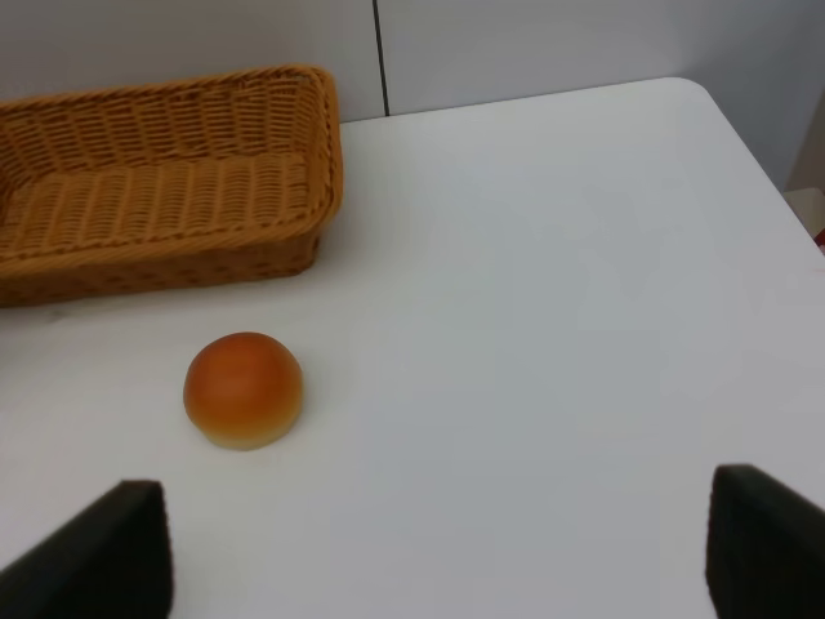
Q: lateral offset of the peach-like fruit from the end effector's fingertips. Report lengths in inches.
Left by 3.7 in.
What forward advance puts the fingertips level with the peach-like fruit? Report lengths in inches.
10.9 in.
